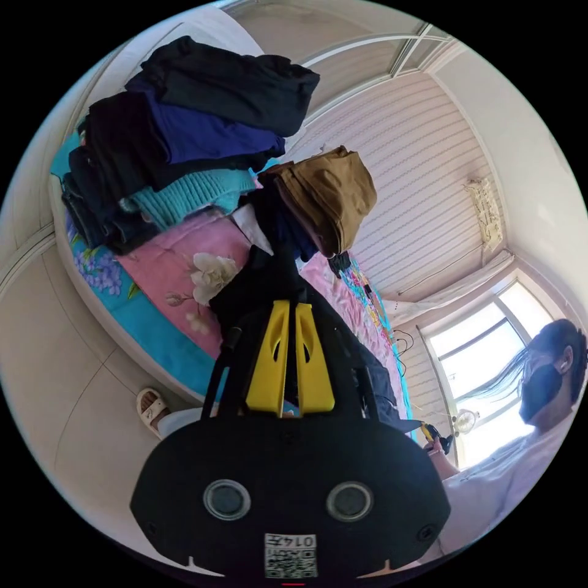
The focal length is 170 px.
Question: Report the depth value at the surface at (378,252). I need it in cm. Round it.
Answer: 197cm

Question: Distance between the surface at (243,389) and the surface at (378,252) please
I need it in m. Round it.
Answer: 2.27m

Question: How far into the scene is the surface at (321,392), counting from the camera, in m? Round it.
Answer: 0.07m

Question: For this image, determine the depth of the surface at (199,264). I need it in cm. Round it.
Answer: 27cm

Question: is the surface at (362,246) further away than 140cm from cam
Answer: Yep

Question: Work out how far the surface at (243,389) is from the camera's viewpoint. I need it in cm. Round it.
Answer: 6cm

